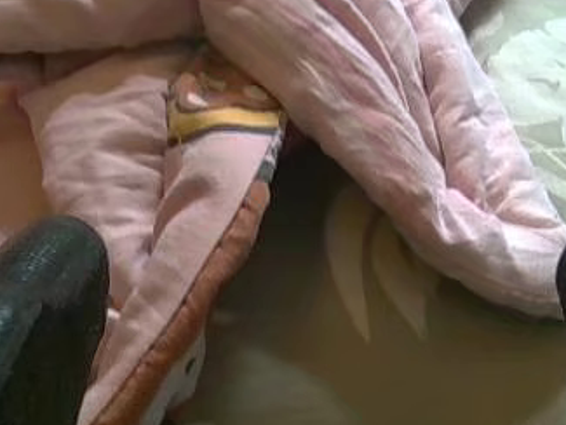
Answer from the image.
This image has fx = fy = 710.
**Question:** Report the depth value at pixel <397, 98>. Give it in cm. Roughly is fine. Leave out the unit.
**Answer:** 27

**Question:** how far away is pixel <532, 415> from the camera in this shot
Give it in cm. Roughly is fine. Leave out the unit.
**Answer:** 26

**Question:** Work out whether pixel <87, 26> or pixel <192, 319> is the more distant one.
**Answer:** pixel <87, 26>

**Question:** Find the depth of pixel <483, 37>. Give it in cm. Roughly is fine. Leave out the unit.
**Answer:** 39

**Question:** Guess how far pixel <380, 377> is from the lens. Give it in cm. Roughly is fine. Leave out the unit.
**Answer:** 27

